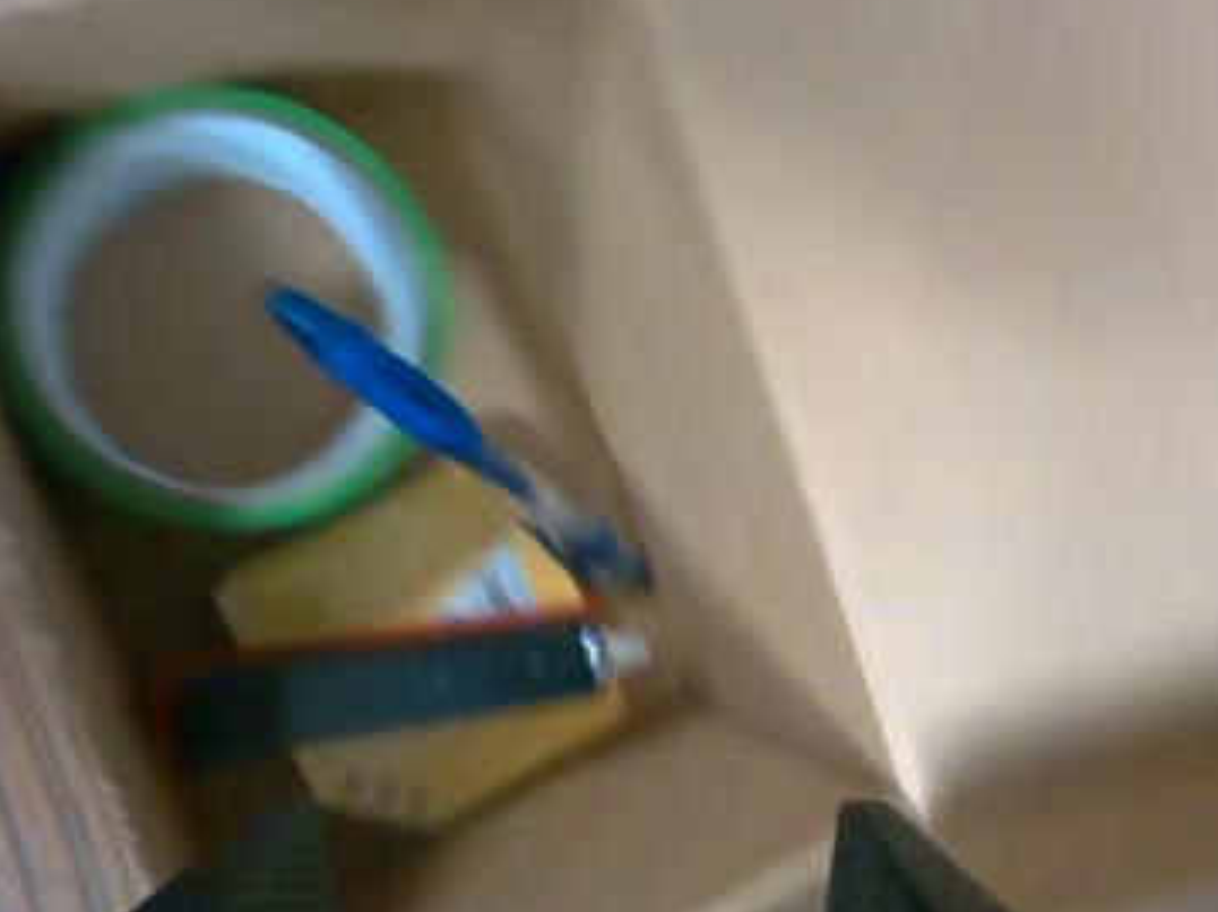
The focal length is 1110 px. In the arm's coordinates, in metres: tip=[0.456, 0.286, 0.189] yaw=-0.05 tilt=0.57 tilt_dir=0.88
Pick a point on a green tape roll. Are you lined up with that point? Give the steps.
Green tape roll: at (188, 137)
Going straight down, the gripper lands at: (311, 602)
Offset right in the picture ≈ -0.030 m
Offset up in the picture ≈ 0.103 m
Picture right, in the arm's axes = (cos(yaw), sin(yaw)) = (cos(-0.05), sin(-0.05)) = (0.999, -0.050)
Picture up, in the arm's axes = (-sin(yaw), cos(yaw)) = (0.050, 0.999)
Move = offset right × picture right + offset up × picture up = -0.030 × (0.999, -0.050) + 0.103 × (0.050, 0.999) = (-0.025, 0.104) m
New position = tip + move = (0.456, 0.286) + (-0.025, 0.104) = (0.431, 0.390) m
Length of the move = √((-0.025)² + 0.104²) = 0.107 m
Lined up (within 0.02 m)? 0.107 ≥ 0.02, so no
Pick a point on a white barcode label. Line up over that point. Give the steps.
White barcode label: at (490, 595)
Going straight down, the gripper lands at: (311, 602)
Offset right in the picture ≈ 0.043 m
Offset up in the picture ≈ 0.001 m
Picture right, in the arm's axes = (cos(yaw), sin(yaw)) = (cos(-0.05), sin(-0.05)) = (0.999, -0.050)
Picture up, in the arm's axes = (-sin(yaw), cos(yaw)) = (0.050, 0.999)
Move = offset right × picture right + offset up × picture up = 0.043 × (0.999, -0.050) + 0.001 × (0.050, 0.999) = (0.043, -0.001) m
New position = tip + move = (0.456, 0.286) + (0.043, -0.001) = (0.499, 0.285) m
Length of the move = √(0.043² + (-0.001)²) = 0.043 m
Lined up already (within 0.02 m)? 0.043 ≥ 0.02, so no
